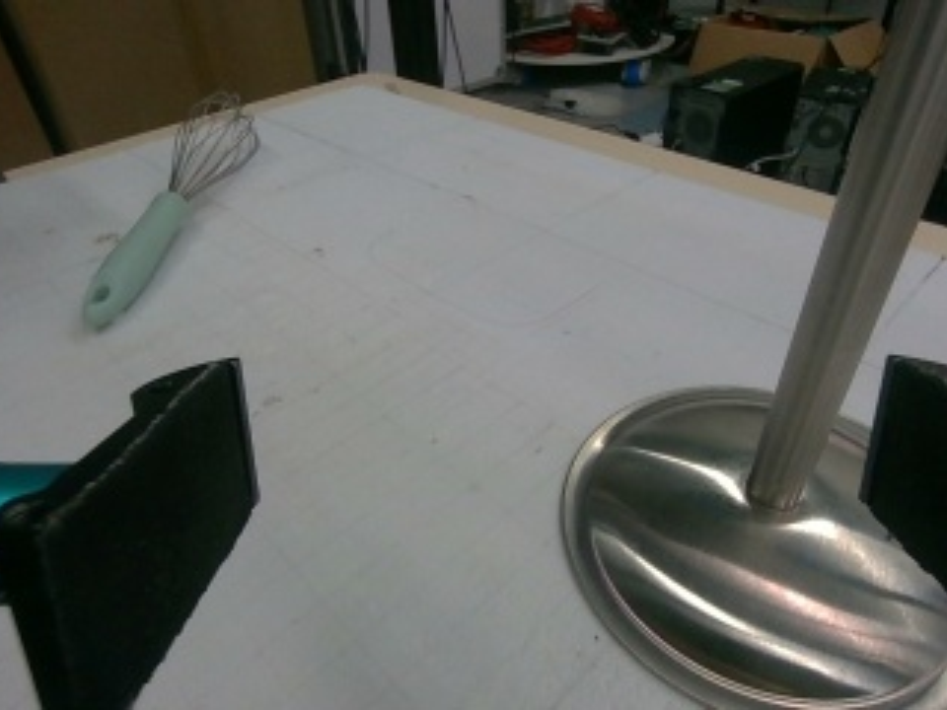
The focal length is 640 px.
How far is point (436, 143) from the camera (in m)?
0.553
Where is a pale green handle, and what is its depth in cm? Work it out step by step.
Location: (134, 261)
Edges: (115, 246), (153, 274)
Apparent size = sqrt((153 - 115)^2 + (274 - 246)^2) = 47 px
Real size: about 2.6 cm
Depth = focal length * real size / apparent size = 640 * 2.6 / 47 = 35.4 cm
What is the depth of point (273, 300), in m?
0.365
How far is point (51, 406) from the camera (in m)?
0.302
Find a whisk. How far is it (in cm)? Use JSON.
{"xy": [214, 140], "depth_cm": 58.3}
